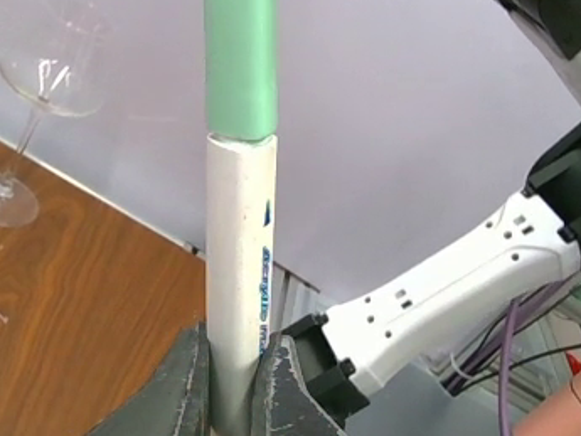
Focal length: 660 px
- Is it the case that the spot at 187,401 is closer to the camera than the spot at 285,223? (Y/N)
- Y
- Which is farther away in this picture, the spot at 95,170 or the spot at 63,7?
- the spot at 95,170
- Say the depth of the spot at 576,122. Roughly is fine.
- about 711 millimetres
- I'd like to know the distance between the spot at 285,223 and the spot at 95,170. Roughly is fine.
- about 244 millimetres
